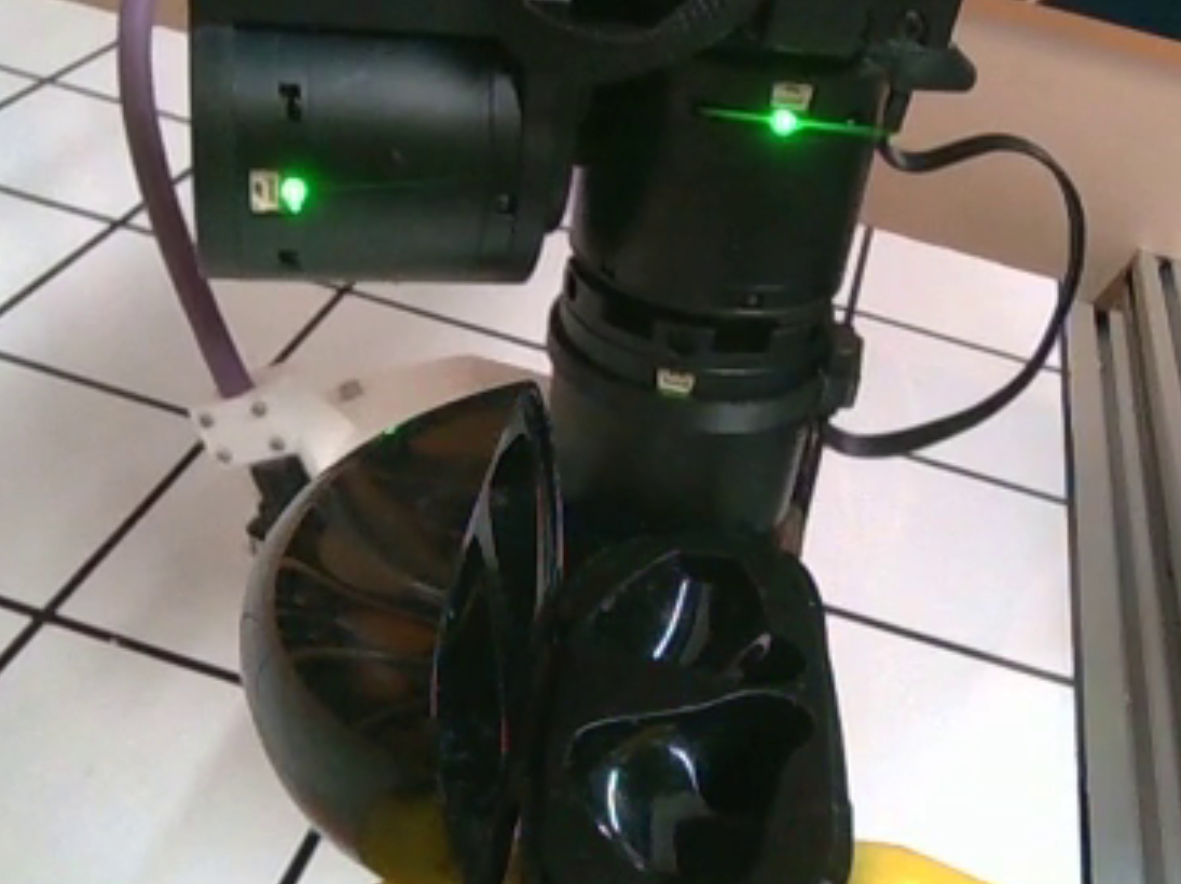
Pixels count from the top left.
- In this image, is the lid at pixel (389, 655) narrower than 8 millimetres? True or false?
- false
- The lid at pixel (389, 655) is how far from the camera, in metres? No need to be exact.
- about 0.07 metres
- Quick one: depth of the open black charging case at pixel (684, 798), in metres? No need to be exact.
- about 0.08 metres
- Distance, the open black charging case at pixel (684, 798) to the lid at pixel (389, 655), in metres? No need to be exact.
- about 0.02 metres
